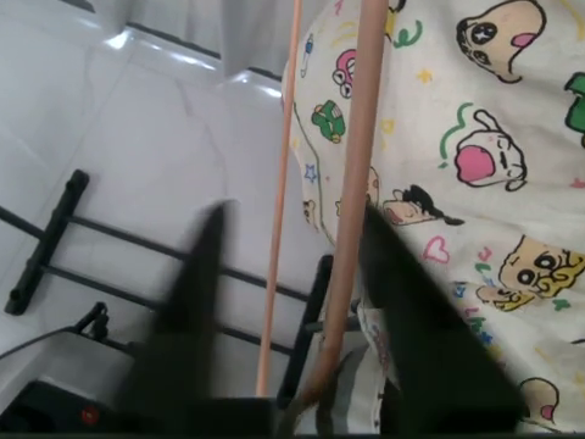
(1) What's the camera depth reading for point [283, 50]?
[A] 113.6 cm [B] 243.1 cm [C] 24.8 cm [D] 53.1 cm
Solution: A
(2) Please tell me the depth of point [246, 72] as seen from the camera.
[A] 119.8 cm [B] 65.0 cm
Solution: A
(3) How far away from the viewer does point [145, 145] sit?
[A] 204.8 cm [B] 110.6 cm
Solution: B
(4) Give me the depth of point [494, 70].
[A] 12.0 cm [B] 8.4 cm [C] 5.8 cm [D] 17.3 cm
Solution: D
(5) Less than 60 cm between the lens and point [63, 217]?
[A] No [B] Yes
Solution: A
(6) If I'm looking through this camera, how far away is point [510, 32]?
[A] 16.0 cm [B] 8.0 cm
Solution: A
